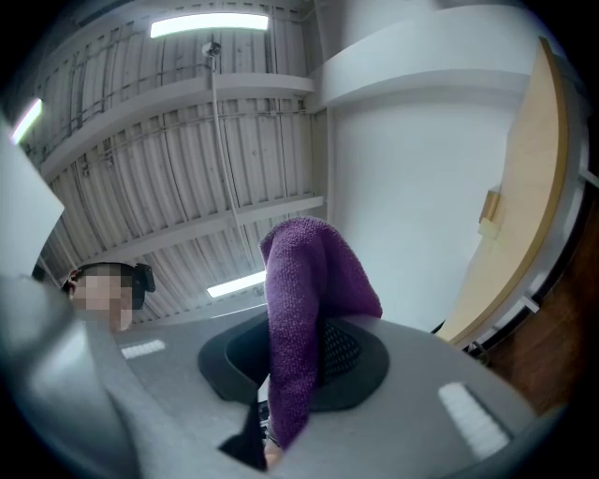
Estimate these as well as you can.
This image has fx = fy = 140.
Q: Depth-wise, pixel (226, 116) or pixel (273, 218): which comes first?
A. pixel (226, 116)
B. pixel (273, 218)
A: A.
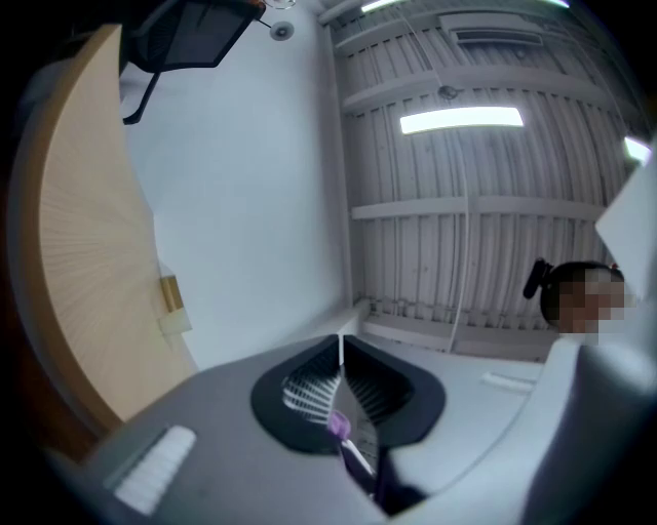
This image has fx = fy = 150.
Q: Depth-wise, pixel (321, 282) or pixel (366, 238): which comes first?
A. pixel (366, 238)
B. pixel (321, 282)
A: B.
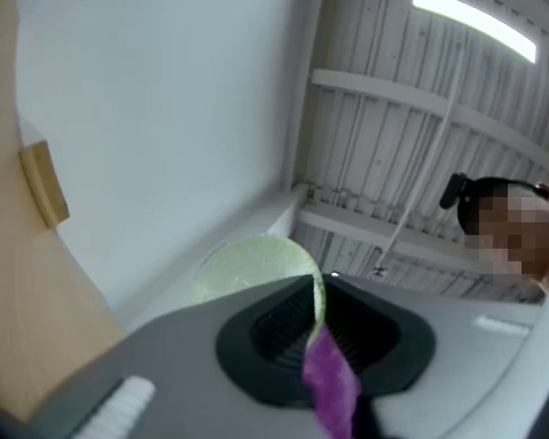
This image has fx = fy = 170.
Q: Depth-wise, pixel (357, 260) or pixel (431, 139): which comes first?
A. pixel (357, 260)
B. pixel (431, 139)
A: B.
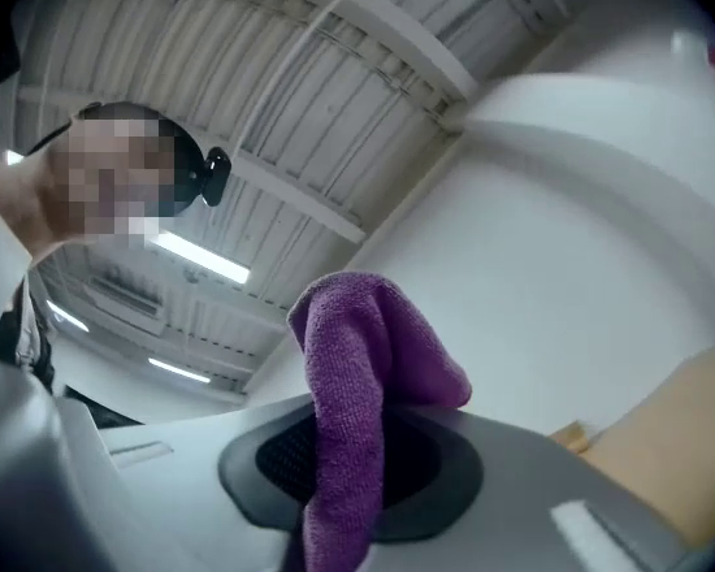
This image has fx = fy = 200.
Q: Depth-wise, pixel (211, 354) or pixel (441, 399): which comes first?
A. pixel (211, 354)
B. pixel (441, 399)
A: B.
